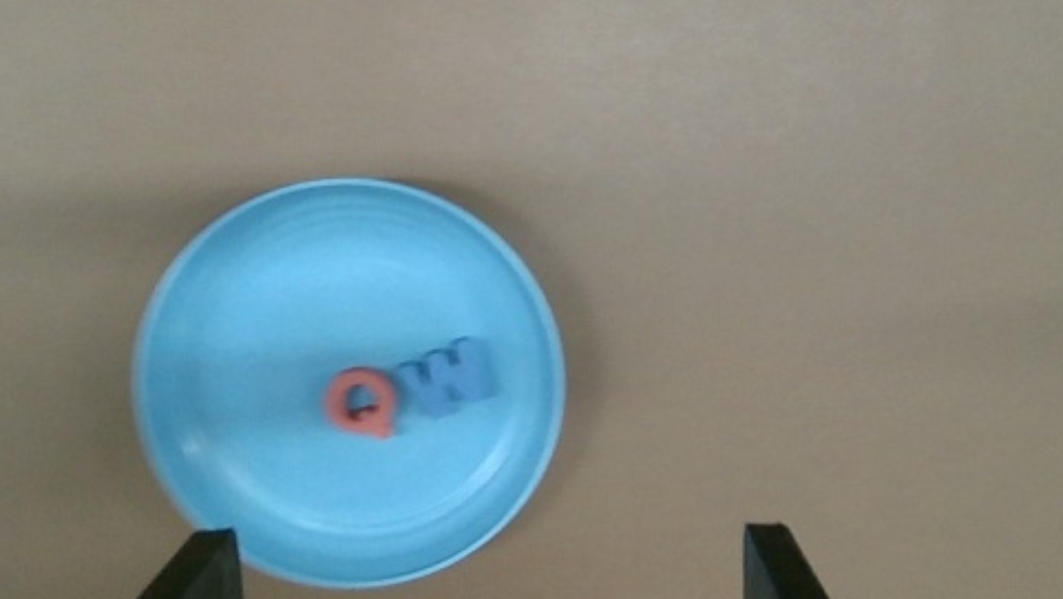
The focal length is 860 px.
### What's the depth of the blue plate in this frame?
412 mm

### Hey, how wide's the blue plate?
199 mm

